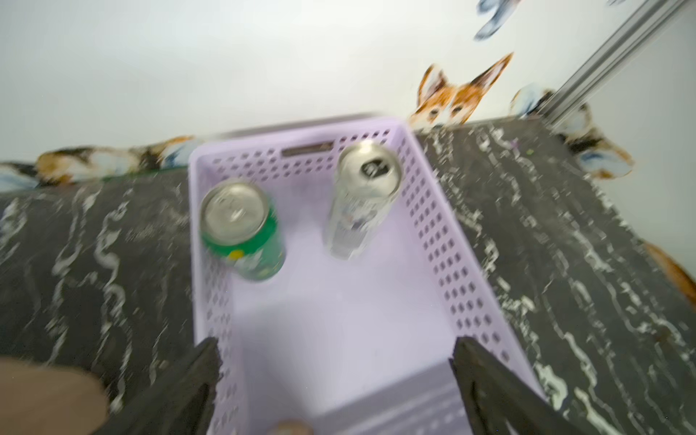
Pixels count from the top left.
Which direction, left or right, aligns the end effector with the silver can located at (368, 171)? right
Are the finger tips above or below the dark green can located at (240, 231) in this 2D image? below
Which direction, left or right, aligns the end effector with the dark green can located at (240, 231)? left
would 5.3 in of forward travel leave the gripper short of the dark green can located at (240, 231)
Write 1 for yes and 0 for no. 0
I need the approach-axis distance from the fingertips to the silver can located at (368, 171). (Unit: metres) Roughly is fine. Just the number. 0.12
